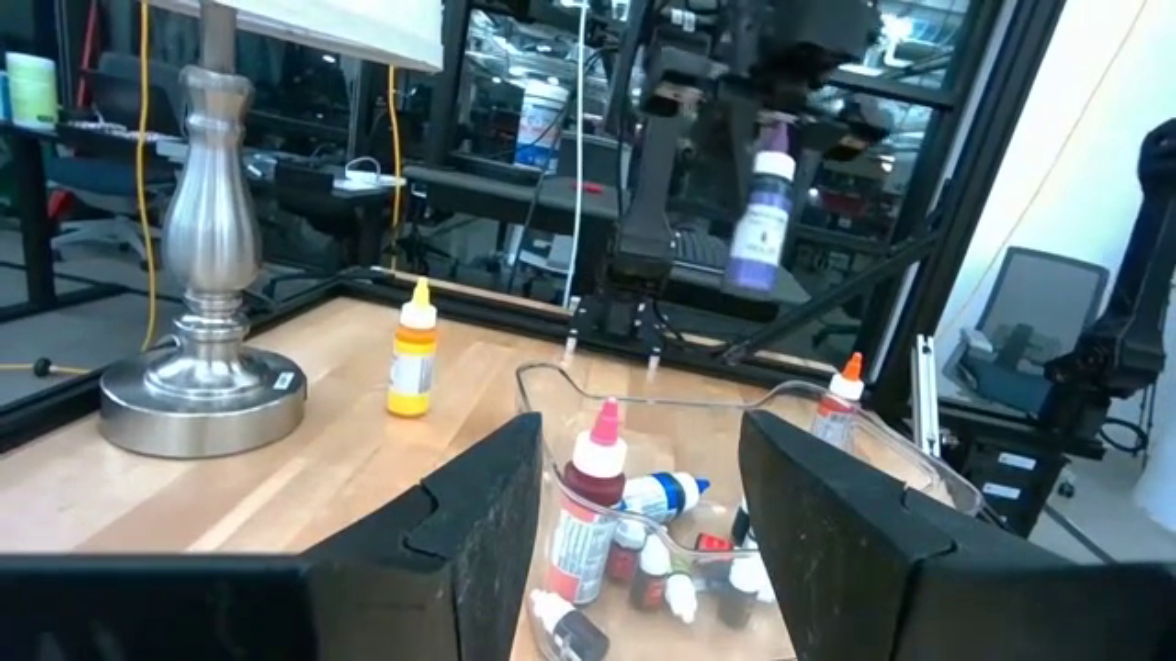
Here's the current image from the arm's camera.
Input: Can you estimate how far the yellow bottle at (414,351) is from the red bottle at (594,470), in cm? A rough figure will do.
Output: It comes to 24 cm.
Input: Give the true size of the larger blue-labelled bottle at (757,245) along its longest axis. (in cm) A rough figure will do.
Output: 10 cm, roughly.
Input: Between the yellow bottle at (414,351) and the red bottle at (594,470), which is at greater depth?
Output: I think the yellow bottle.
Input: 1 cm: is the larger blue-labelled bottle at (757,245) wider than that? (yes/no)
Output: Yes.
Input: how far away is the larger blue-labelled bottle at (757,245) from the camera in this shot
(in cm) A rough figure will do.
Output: 41 cm, roughly.
